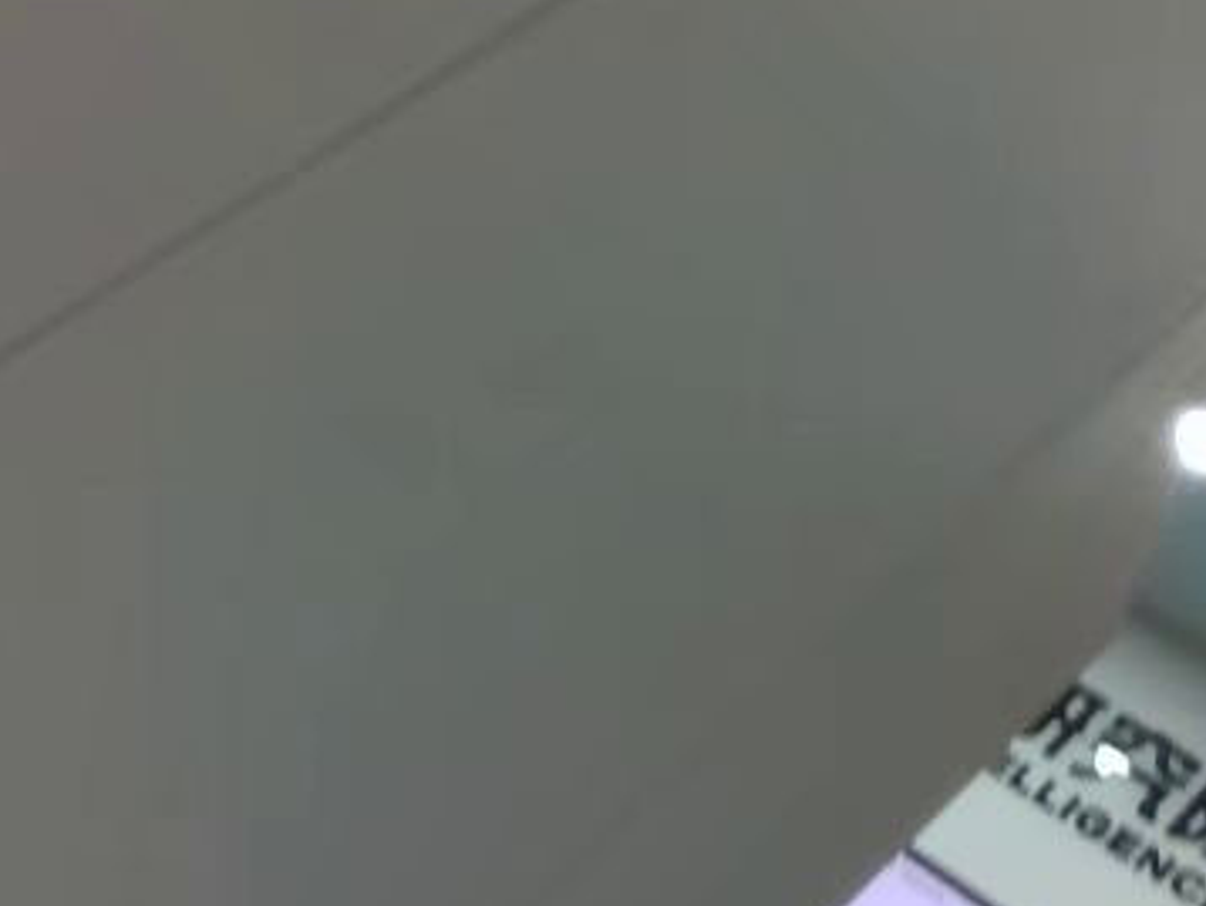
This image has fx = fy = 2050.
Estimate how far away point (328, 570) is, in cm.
60.7
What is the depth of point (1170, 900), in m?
4.85
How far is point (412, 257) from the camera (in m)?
0.56
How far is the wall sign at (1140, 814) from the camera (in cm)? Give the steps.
Real size ≈ 33.0 cm
Opposite edges: (1112, 860), (1181, 748)
Apparent size = √((1181 - 1112)² + (860 - 748)²) = 132 px
Depth = focal length × real size / apparent size = 2050 × 33.0 / 132 = 512.5 cm
